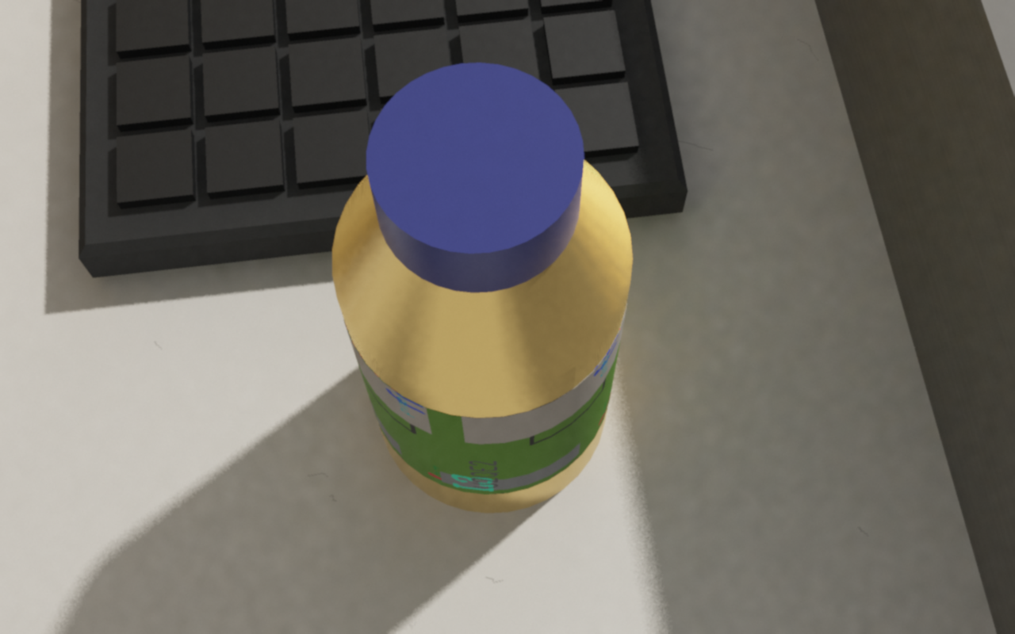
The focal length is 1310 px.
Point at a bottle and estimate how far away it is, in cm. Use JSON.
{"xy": [484, 287], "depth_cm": 18.5}
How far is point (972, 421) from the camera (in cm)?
25.3
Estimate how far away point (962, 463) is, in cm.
26.2
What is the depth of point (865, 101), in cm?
28.9
